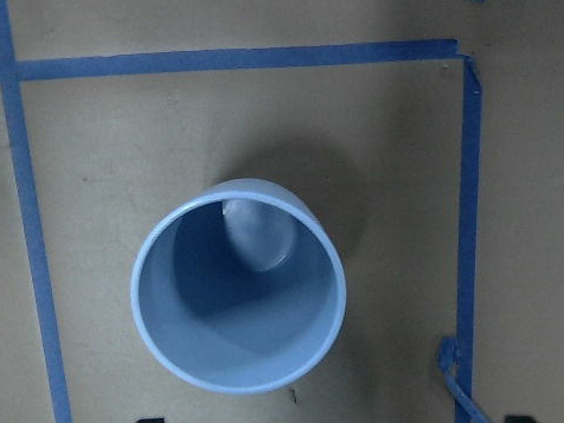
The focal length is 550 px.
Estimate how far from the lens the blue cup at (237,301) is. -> 27.9 centimetres
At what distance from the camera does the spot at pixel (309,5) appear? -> 27.5 centimetres
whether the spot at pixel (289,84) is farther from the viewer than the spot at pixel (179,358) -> yes
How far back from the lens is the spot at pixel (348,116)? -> 28.7 centimetres
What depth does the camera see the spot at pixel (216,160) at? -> 29.3 centimetres
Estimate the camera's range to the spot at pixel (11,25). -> 27.8 centimetres
